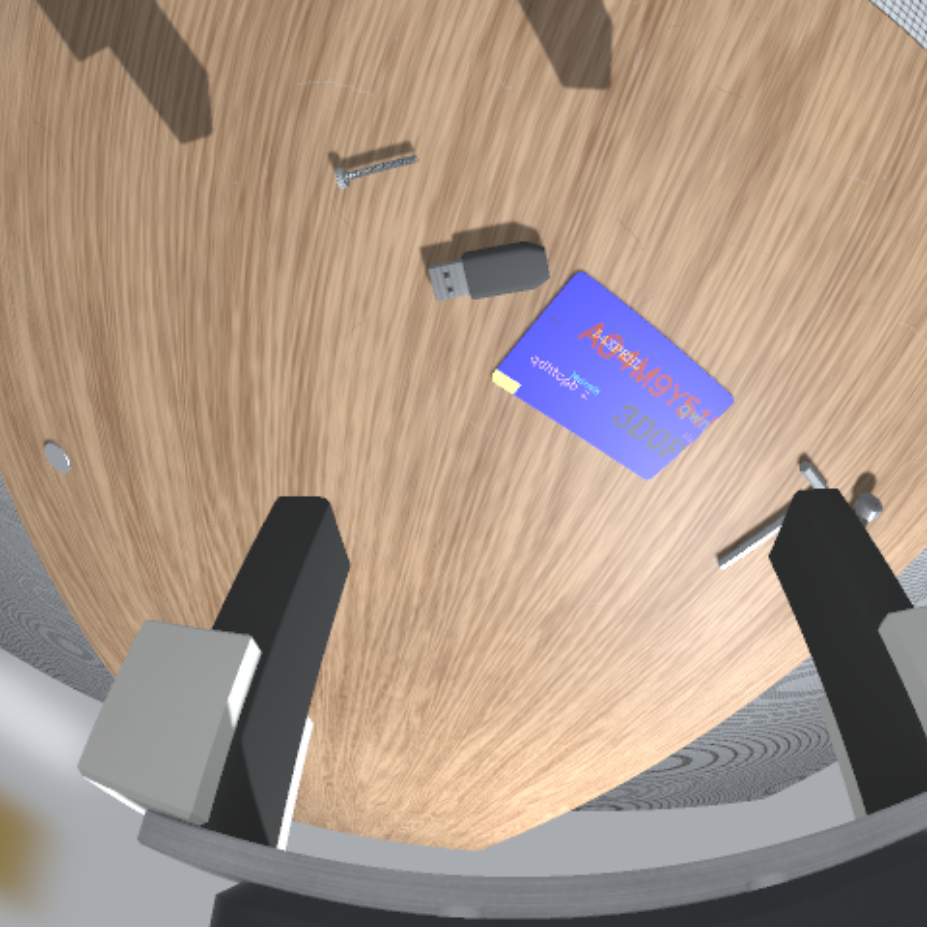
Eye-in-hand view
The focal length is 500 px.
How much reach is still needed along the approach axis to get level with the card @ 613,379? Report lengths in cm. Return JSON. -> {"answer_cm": 9.1}
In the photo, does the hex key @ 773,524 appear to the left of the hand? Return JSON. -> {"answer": false}
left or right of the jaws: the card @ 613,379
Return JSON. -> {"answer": "right"}
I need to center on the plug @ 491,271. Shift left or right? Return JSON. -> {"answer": "left"}
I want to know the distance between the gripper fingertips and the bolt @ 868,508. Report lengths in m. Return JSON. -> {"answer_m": 0.201}
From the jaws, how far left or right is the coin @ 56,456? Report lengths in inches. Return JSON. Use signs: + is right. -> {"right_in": -11.2}
